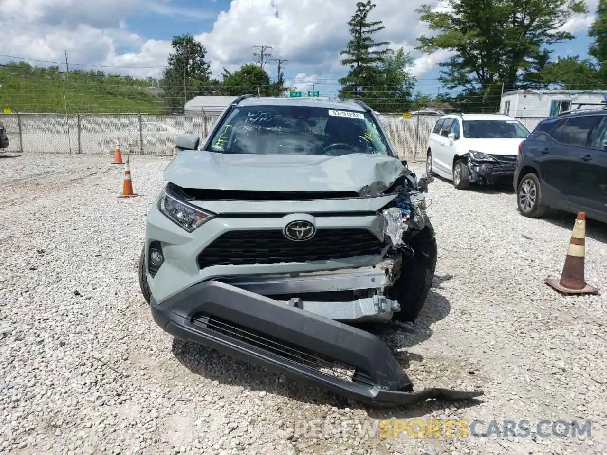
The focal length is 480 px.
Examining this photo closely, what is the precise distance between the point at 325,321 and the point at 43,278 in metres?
3.55

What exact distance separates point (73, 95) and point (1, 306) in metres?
40.9

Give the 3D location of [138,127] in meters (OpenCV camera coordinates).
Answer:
(-7.18, -4.37, 20.92)

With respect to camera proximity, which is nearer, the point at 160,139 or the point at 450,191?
the point at 450,191

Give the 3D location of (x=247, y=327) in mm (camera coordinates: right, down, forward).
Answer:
(-329, 587, 2809)

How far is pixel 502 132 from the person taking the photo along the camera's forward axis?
11805 mm

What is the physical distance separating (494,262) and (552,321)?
1.70 m

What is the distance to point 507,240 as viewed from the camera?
6922mm

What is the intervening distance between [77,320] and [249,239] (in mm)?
2077

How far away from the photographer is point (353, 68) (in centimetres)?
5281

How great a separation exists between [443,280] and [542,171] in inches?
155

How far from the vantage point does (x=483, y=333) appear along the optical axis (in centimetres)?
400

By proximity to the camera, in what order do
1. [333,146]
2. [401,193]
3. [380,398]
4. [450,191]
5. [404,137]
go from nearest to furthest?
[380,398]
[401,193]
[333,146]
[450,191]
[404,137]

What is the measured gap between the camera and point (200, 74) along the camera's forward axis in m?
77.0

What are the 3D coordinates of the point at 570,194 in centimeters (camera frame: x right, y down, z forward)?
(401, -50, 721)

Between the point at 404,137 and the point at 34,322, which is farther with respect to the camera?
the point at 404,137

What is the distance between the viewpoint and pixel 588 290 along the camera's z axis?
486 cm

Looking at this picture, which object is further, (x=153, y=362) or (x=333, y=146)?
(x=333, y=146)

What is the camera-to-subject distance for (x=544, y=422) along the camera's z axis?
2.87m

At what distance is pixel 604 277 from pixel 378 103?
32.7 meters

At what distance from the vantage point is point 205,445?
8.50 ft

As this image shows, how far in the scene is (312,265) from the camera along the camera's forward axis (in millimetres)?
2902

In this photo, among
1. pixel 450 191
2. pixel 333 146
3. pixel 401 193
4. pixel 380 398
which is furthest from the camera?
pixel 450 191
